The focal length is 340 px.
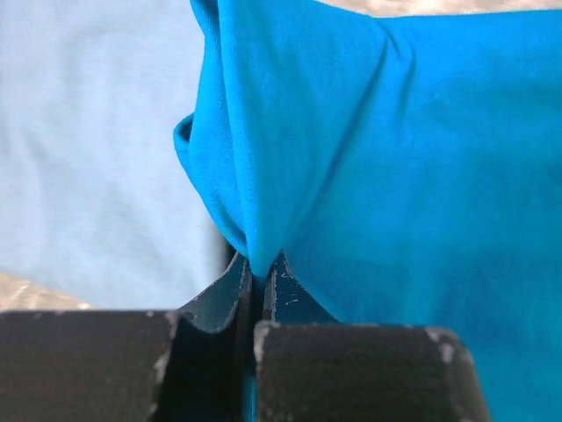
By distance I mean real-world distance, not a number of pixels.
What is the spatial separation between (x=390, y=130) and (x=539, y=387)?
0.13 m

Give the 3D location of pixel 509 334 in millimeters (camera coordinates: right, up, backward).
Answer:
(105, -55, -156)

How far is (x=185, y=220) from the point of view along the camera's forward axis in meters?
0.19

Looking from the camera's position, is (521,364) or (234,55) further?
(521,364)

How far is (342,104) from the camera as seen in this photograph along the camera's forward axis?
5.59 inches

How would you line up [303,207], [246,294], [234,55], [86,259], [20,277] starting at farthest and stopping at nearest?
[20,277] → [86,259] → [303,207] → [234,55] → [246,294]

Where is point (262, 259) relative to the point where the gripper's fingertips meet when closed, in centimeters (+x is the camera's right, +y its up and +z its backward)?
(0.0, 0.1, 2.5)

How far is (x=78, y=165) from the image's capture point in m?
0.23

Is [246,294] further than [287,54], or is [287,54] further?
[287,54]

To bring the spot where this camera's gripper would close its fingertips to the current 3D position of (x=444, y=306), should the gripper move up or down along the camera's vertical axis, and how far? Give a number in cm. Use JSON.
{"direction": "down", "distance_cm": 2.5}

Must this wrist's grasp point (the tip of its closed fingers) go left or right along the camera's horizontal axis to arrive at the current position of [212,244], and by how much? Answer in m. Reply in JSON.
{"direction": "left", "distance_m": 0.030}

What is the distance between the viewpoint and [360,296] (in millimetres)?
154

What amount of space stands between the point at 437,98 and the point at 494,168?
3.9 cm

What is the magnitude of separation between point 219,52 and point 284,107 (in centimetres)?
2.9

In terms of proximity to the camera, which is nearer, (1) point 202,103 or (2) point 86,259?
(1) point 202,103

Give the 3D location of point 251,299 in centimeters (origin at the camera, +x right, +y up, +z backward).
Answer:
(-0.7, -2.3, -9.0)

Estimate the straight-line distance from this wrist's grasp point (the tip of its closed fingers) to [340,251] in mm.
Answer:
33

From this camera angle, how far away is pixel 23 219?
26.0 centimetres

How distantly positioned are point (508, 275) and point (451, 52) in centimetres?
10.2

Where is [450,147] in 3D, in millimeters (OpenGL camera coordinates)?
(74, 29, -148)

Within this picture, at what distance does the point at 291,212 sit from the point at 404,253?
0.185ft

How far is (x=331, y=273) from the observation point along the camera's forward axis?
151 millimetres

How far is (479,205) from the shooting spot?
0.15 m

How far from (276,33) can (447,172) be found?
92 mm

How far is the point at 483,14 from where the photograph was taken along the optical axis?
0.15 metres

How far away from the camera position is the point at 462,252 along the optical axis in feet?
0.50

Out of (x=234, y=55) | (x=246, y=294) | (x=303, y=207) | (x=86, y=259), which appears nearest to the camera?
(x=246, y=294)
